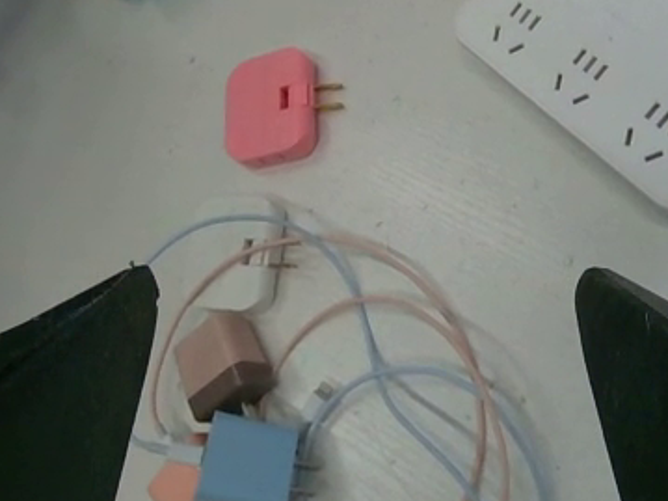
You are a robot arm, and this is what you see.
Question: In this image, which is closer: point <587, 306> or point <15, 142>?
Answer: point <587, 306>

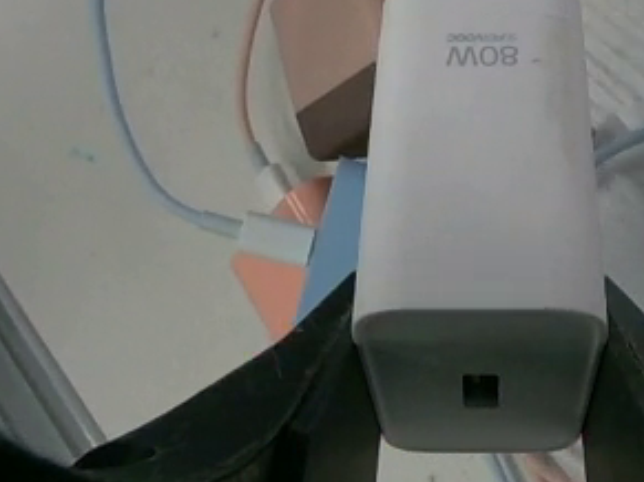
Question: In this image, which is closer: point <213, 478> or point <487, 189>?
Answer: point <213, 478>

